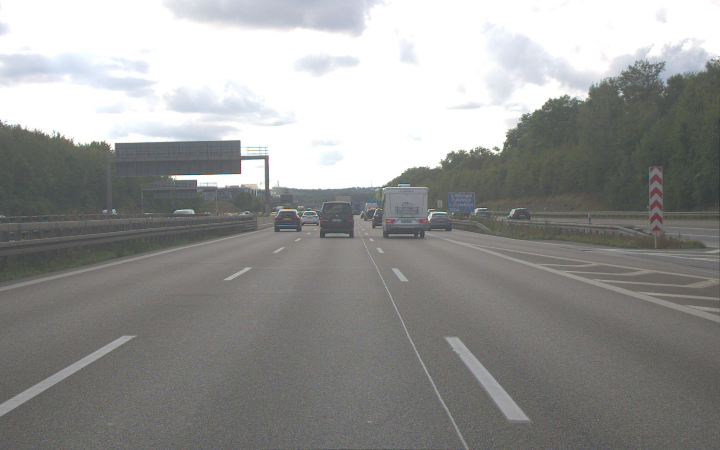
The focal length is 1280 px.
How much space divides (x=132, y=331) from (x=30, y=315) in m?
2.99

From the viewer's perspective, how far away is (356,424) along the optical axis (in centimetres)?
906

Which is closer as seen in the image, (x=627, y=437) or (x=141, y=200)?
(x=627, y=437)

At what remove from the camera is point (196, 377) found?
1150 cm

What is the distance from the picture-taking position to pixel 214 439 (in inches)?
333

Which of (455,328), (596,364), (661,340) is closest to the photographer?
(596,364)

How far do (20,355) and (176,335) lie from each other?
7.88ft

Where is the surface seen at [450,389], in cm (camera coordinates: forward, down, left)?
(1073, 140, -78)

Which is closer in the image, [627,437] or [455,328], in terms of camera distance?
[627,437]

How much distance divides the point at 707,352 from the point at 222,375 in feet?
17.4

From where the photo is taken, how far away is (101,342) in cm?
1433

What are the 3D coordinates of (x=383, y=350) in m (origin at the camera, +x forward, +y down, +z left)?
(13.62, 1.37, -0.28)

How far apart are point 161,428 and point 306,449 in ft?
4.36

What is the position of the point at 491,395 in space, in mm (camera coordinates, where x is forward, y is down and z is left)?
(10540, 1427, -1093)

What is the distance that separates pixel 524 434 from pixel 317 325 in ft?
26.0

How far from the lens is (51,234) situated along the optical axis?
35.8 m

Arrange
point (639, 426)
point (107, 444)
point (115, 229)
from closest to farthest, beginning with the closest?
point (107, 444) → point (639, 426) → point (115, 229)

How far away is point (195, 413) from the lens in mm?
9471

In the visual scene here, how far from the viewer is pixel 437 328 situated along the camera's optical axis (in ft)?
52.8

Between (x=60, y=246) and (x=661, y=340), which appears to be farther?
(x=60, y=246)

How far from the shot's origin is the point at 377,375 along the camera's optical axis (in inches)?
457

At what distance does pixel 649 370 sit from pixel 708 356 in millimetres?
1538

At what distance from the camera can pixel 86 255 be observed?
33.8 m
